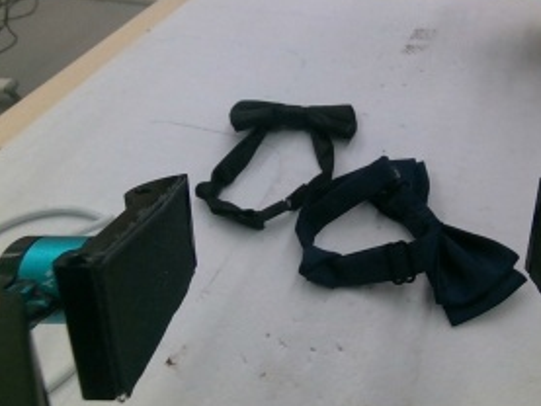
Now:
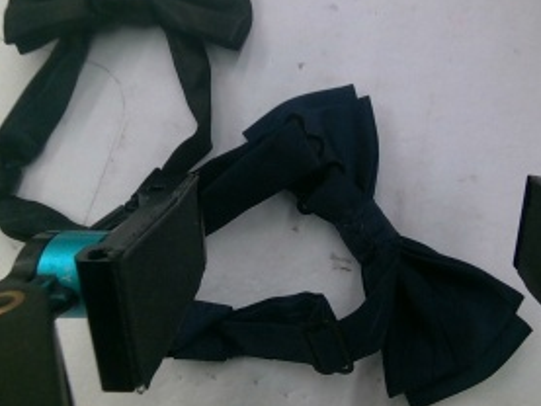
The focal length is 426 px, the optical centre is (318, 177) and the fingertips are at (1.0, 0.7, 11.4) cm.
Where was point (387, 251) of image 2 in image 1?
[434, 225]
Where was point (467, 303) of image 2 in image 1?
[483, 258]
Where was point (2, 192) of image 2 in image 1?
[212, 193]
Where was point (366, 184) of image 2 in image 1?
[422, 195]
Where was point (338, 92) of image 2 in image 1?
[405, 160]
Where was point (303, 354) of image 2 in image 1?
[384, 274]
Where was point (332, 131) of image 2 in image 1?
[402, 171]
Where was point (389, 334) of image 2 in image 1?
[436, 271]
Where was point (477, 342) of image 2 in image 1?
[489, 276]
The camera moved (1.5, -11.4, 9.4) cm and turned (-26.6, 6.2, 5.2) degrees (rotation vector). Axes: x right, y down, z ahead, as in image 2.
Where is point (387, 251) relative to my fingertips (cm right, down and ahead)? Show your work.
Match in image 1: (434, 225)
Lens distortion: small
Corrected for the turn = (434, 225) rotated by (26.6, -6.2, -5.2) degrees = (385, 12)
Parallax in y = 12 - 251 = -239 px
Pixels from centre = 12 - 177 = -165 px
Depth = (focal length × move down - pixels from centre × move ahead) / parallax = (426 × (-11.4) - (-165) × 9.4) / (-239) = (-4856.4 - (-1551)) / (-239) = -3305.4 / (-239) = 13.8 cm
Right of the camera = (x - centre x) × depth / focal length = (387 - 318) × 13.8 / 426 = 2.2 cm
Down from the camera = (y - centre y) × depth / focal length = (251 - 177) × 13.8 / 426 = 2.4 cm
From the fingertips = (right, down, depth) - fingertips = (2.2, 2.4, 13.8) - (1.0, 0.7, 11.4) = (1.2, 1.7, 2.4) cm
Between the fingers? no
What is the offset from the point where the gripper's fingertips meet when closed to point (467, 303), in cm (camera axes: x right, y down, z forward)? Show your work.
Match in image 1: (483, 258)
Lens distortion: small
Corrected for the turn = (483, 258) rotated by (26.6, -6.2, -5.2) degrees = (433, 43)
Parallax in y = 43 - 303 = -260 px
Pixels from centre = 43 - 177 = -134 px
Depth = (focal length × move down - pixels from centre × move ahead) / parallax = (426 × (-11.4) - (-134) × 9.4) / (-260) = (-4856.4 - (-1259.6)) / (-260) = -3596.8 / (-260) = 13.8 cm
Right of the camera = (x - centre x) × depth / focal length = (467 - 318) × 13.8 / 426 = 4.8 cm
Down from the camera = (y - centre y) × depth / focal length = (303 - 177) × 13.8 / 426 = 4.1 cm
From the fingertips = (right, down, depth) - fingertips = (4.8, 4.1, 13.8) - (1.0, 0.7, 11.4) = (3.8, 3.4, 2.4) cm
Between the fingers? no
